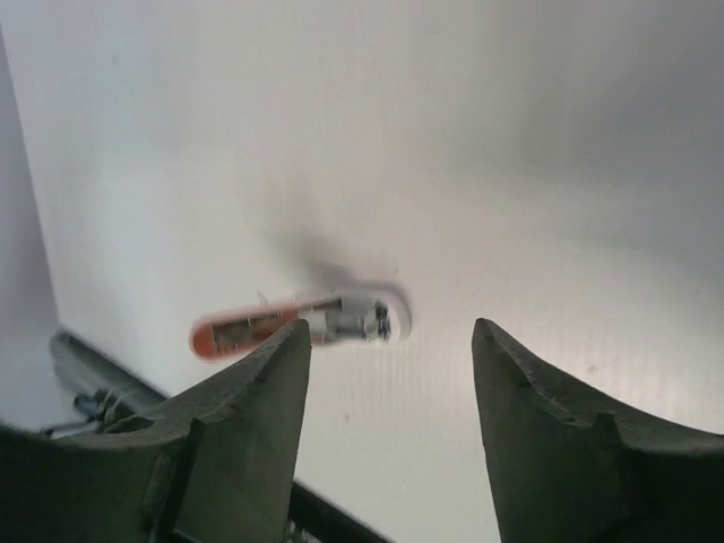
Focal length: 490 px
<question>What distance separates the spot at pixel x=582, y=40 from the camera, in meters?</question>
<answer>It's 0.16 m away.</answer>
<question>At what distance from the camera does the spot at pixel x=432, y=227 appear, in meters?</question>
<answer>The depth is 0.22 m.</answer>
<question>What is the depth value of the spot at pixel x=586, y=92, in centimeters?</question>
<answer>The spot at pixel x=586, y=92 sits about 16 cm away.</answer>
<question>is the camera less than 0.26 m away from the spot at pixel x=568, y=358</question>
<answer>yes</answer>
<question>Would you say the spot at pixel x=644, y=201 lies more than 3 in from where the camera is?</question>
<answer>yes</answer>
